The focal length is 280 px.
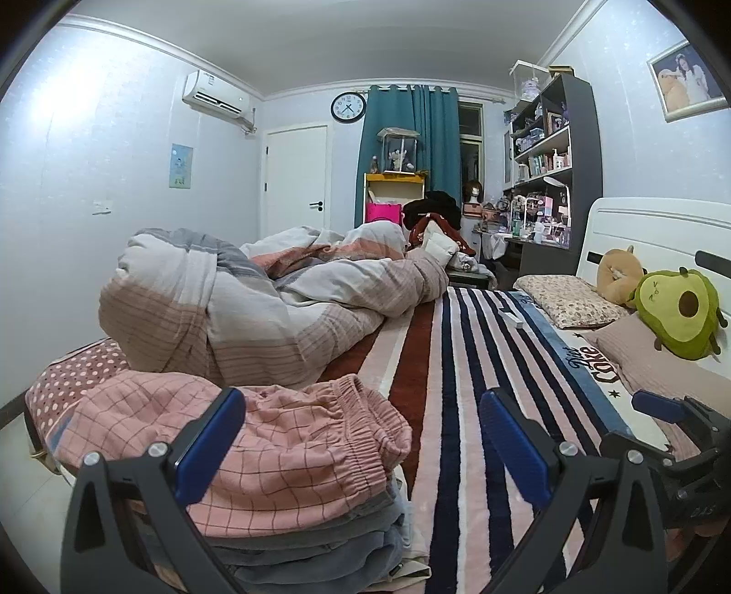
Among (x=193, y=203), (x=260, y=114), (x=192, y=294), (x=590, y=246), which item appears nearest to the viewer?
(x=192, y=294)

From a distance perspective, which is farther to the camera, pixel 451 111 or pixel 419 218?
pixel 451 111

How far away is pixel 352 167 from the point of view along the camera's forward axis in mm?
2924

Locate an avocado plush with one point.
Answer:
[681,315]

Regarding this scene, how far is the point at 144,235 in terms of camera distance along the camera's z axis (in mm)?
397

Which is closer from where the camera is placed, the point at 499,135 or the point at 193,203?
the point at 193,203

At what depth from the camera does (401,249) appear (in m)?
1.049

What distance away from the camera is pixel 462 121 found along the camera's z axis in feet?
8.410

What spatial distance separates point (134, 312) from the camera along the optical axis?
33.2cm

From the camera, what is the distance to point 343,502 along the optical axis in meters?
0.134

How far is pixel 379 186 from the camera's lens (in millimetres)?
2790

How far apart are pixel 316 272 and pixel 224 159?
2.659m

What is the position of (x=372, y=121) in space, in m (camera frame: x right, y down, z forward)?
(0.098, -2.076, 2.635)

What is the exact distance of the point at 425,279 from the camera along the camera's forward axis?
956 millimetres

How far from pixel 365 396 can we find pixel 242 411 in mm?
134

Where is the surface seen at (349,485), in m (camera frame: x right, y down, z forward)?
(-0.008, 0.103, 0.139)

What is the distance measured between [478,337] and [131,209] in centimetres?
237.4

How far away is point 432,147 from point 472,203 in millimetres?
756
